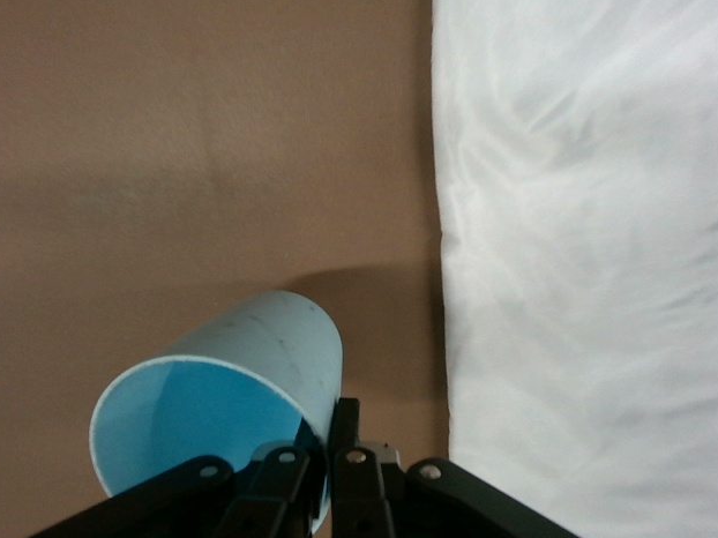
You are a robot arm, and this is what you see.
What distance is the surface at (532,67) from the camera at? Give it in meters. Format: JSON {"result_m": 0.184}
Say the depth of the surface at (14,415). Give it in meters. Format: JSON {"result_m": 0.271}
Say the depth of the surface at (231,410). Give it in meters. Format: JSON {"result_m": 0.194}
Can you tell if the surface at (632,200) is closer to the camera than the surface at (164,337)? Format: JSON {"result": true}
